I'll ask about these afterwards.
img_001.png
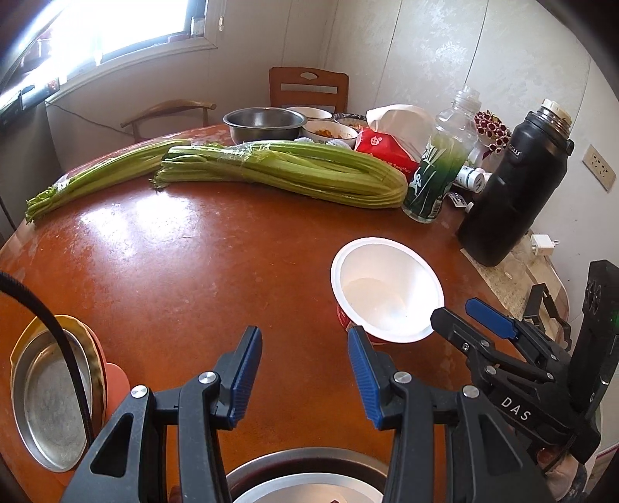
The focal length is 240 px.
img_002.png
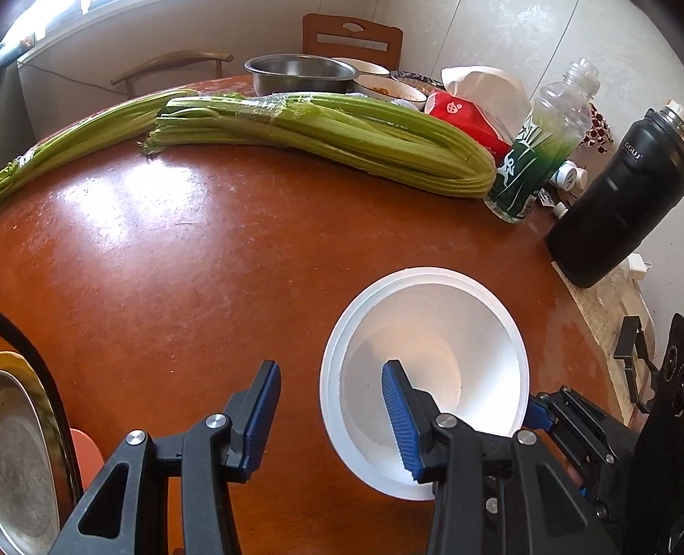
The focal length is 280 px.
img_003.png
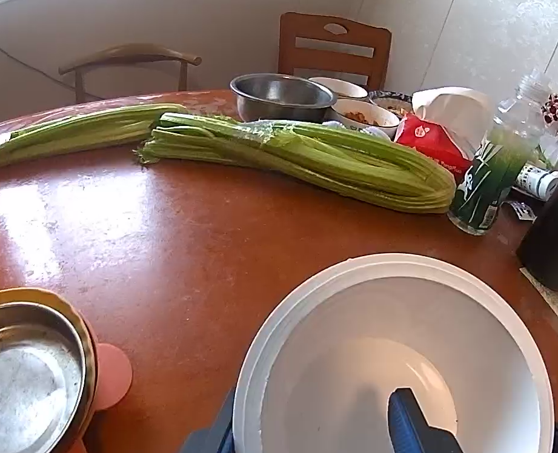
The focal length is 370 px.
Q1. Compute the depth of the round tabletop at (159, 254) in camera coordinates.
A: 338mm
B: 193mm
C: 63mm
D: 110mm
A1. A

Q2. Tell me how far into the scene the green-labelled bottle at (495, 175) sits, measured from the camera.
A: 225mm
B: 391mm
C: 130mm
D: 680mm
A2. B

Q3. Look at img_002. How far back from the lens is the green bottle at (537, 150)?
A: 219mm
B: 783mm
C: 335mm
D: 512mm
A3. A

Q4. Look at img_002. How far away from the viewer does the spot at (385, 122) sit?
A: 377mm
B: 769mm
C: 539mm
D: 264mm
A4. D

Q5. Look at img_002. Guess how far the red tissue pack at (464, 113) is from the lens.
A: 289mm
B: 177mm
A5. A

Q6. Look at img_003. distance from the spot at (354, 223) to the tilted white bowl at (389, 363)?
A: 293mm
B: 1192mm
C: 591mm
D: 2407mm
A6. A

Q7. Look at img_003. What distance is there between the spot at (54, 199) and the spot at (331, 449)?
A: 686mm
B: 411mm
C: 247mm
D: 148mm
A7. B

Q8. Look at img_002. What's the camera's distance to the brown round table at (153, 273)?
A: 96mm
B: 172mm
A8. B

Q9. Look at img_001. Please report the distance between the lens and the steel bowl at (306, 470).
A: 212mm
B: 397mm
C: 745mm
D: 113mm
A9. D

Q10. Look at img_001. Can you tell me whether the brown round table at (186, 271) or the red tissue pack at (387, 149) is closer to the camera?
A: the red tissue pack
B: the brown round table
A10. B

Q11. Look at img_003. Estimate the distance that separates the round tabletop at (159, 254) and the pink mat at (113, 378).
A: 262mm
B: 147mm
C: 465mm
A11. B

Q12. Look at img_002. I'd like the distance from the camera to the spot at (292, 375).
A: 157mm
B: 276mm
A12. A

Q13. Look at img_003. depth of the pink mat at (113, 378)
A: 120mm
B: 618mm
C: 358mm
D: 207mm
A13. D

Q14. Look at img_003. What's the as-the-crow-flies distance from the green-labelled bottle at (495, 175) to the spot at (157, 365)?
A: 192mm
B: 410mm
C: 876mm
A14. B

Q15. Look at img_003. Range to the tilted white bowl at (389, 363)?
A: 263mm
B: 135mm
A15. B

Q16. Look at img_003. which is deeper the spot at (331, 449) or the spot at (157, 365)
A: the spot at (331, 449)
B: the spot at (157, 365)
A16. B

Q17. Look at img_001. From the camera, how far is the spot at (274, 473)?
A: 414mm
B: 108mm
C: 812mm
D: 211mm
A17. B

